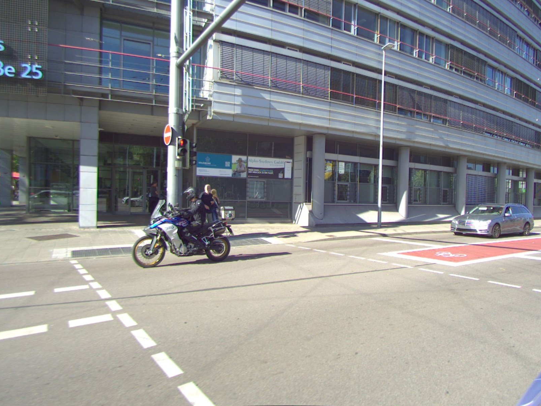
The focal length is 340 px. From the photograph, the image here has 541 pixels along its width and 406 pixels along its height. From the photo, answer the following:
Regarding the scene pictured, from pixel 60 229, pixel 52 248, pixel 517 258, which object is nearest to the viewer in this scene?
pixel 517 258

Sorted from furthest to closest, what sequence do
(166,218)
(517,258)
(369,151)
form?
1. (369,151)
2. (517,258)
3. (166,218)

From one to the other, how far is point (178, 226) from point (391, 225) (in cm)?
1213

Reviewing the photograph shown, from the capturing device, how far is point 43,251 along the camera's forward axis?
901cm

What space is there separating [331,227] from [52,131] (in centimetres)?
1315

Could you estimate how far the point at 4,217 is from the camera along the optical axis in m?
15.3

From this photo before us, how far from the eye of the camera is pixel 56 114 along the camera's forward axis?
12829 mm

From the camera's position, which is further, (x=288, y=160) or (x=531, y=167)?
(x=531, y=167)

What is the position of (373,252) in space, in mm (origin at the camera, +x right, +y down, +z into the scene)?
(2920, 1342, 9336)

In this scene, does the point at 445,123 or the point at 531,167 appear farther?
the point at 531,167

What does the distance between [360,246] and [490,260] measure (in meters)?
3.50

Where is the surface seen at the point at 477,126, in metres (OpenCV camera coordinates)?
(13.98, -4.99, 21.91)

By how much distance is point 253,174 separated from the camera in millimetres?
16300

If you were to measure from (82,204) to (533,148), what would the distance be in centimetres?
3152

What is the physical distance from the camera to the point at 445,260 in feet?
27.0

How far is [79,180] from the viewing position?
13.0m

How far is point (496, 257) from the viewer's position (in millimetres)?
8677

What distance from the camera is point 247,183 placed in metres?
16.2

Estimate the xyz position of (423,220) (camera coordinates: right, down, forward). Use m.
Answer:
(8.96, 0.98, 19.17)

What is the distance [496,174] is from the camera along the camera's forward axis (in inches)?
978

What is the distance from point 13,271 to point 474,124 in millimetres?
24086

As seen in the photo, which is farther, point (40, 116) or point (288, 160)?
point (288, 160)

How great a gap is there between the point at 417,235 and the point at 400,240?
94.1 inches
